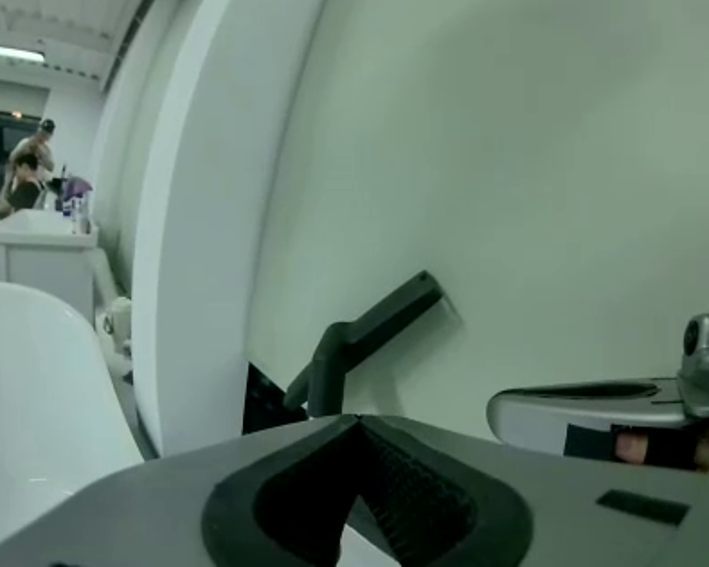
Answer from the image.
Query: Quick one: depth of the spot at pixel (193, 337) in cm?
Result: 45 cm
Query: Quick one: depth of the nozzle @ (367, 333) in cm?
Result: 29 cm
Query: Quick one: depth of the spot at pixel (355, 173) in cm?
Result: 36 cm
